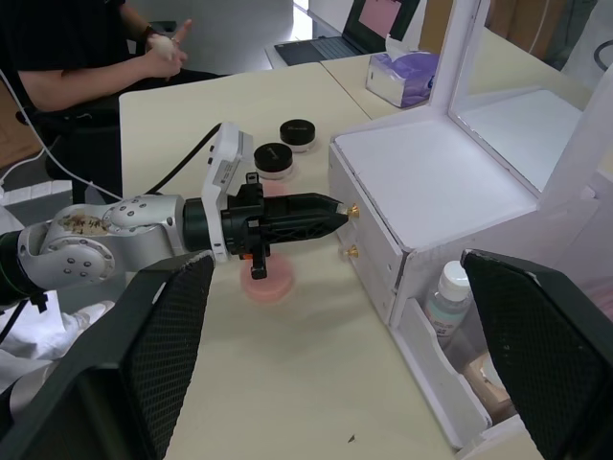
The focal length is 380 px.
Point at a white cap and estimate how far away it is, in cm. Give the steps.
Pixel: (454, 287)
Endpoints: (444, 266), (461, 300)
Size in pixels = sqrt((461 - 444)^2 + (300 - 266)^2) = 38 px
Real size: about 2.6 cm
Depth = focal length * real size / size in pixels = 380 * 2.6 / 38 = 26.0 cm
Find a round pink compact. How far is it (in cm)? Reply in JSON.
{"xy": [271, 289], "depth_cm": 37.8}
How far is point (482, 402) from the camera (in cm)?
25.9
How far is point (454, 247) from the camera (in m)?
0.28
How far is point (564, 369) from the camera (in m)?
0.07
